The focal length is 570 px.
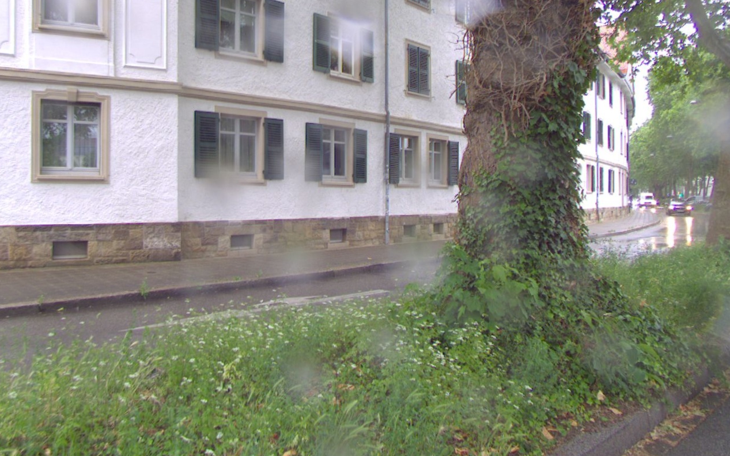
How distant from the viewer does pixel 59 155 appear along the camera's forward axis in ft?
37.7

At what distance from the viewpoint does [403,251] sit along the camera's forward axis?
15.5 metres

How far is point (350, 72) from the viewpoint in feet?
54.8

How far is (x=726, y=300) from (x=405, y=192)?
12.9 m

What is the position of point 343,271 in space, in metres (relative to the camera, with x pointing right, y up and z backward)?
(-0.48, -0.88, -12.34)

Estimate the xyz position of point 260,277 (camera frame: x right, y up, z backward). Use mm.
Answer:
(-1977, -888, -10635)

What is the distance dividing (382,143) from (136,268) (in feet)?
29.8

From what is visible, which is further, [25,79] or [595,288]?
[25,79]

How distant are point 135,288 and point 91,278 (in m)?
1.39

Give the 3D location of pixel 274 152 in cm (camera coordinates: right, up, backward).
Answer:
(-232, 184, -1440)

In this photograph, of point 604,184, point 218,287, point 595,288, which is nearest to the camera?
point 595,288

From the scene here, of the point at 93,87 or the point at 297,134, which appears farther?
the point at 297,134

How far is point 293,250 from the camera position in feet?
48.8

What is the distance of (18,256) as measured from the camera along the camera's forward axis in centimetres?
1059

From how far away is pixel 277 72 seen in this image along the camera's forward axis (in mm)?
14440

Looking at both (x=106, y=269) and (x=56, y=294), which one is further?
(x=106, y=269)

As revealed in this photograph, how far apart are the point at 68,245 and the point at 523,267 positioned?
32.4ft

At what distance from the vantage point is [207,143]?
13.0 m

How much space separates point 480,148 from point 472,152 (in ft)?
0.33

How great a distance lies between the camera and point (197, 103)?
12.9 m

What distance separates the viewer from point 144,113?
11.9 meters

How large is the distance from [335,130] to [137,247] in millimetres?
7284

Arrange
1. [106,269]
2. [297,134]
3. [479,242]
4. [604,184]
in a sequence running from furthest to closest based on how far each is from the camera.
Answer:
[604,184] > [297,134] > [106,269] > [479,242]
